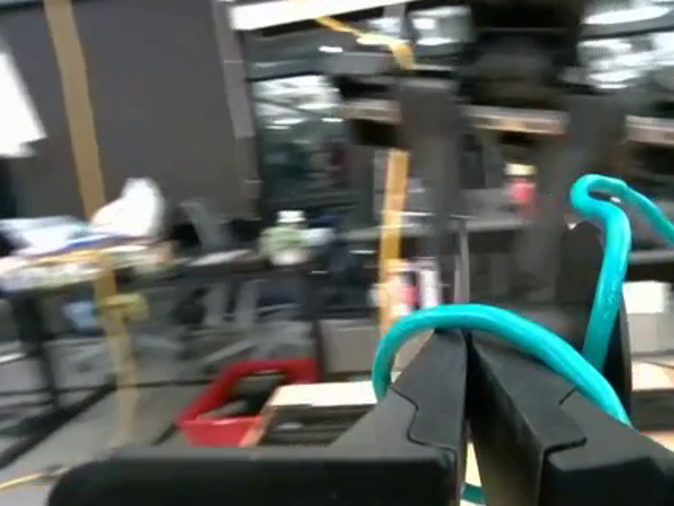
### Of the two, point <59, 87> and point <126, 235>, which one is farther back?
point <59, 87>

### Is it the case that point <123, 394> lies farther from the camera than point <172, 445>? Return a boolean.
True

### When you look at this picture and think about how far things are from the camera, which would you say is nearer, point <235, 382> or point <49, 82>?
point <235, 382>

